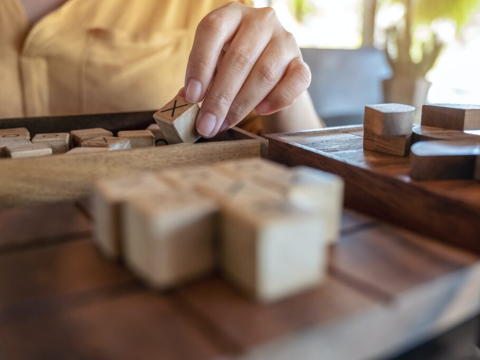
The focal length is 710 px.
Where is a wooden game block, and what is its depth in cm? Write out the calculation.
Pixel: (271, 247)
Endpoints: (222, 218), (322, 277)
Size in the image = sqrt((322 - 222)^2 + (277 - 218)^2) = 116 px
Real size: about 3.7 cm
Depth = focal length * real size / size in the image = 710 * 3.7 / 116 = 22.6 cm
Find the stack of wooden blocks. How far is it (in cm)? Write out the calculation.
Pixel: (224, 224)
Endpoints: (96, 221), (338, 228)
Size in the image = sqrt((338 - 96)^2 + (228 - 221)^2) = 242 px
Real size: about 8.0 cm
Depth = focal length * real size / size in the image = 710 * 8.0 / 242 = 23.5 cm
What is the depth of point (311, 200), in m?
0.25
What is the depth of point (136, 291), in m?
0.23
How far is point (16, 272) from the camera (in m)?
0.24
